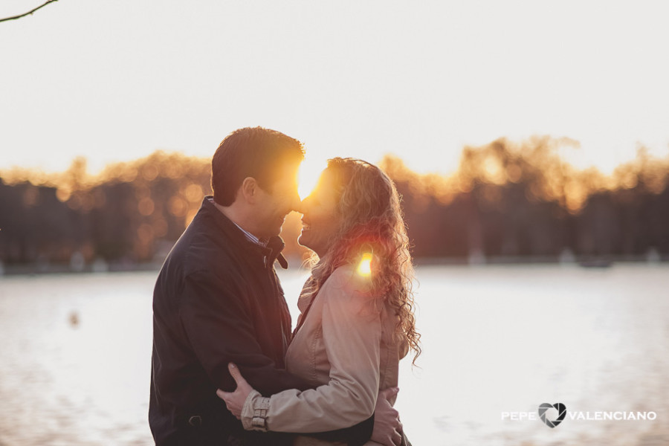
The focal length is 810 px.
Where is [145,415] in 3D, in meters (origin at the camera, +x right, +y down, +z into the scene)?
(-2.09, 2.13, 8.93)

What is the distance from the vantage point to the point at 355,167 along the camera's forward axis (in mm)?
3133

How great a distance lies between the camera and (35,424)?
8.49 m

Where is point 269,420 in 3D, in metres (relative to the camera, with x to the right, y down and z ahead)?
(-0.22, 0.68, 2.79)

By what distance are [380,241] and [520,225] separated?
76.1 meters

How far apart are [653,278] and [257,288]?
1780 inches

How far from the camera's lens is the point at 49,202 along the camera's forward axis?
75312 mm

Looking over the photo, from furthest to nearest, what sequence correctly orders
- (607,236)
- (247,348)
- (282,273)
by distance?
1. (607,236)
2. (282,273)
3. (247,348)

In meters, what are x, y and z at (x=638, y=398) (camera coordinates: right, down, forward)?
(3.59, 2.07, 9.55)

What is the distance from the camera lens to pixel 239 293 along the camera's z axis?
9.50ft

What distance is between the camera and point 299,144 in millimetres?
3086

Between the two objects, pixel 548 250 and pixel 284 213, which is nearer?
pixel 284 213

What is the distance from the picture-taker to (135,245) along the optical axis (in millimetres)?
78812

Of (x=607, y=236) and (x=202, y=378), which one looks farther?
(x=607, y=236)

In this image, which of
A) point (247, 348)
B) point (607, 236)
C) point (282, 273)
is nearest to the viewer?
point (247, 348)

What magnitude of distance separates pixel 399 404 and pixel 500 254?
7156 centimetres

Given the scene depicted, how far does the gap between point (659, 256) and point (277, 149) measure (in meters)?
76.9

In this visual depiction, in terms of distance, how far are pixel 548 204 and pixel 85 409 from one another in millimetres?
72601

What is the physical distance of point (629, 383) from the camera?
34.9 feet

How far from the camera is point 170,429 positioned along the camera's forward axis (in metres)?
2.93

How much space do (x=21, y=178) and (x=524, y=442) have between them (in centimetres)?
7665

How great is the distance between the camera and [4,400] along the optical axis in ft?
32.5

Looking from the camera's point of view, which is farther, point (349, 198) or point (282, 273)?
point (282, 273)
